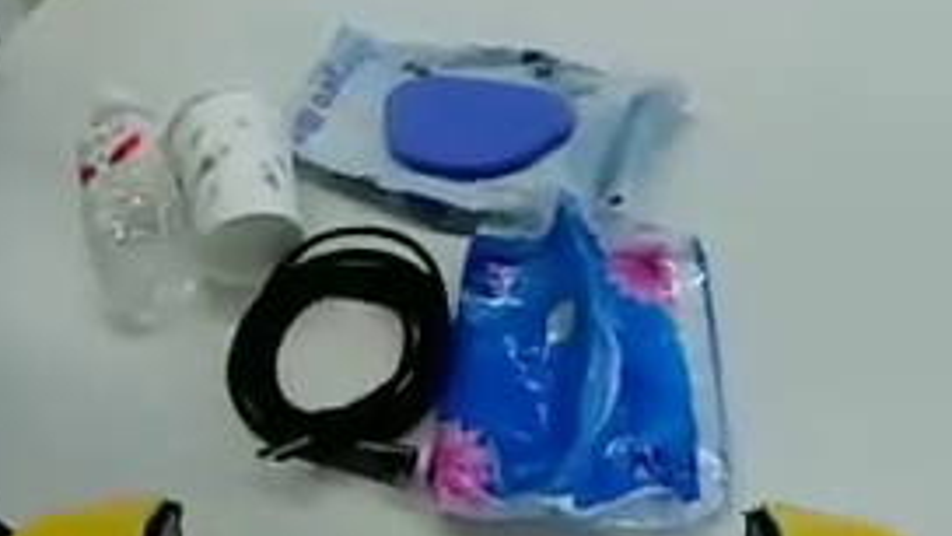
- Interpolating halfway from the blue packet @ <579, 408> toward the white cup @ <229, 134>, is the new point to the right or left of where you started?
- left
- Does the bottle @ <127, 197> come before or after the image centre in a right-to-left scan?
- after
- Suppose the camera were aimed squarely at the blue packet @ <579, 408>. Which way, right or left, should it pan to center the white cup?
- left
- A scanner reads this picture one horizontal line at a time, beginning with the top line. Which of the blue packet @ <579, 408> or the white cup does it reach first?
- the white cup
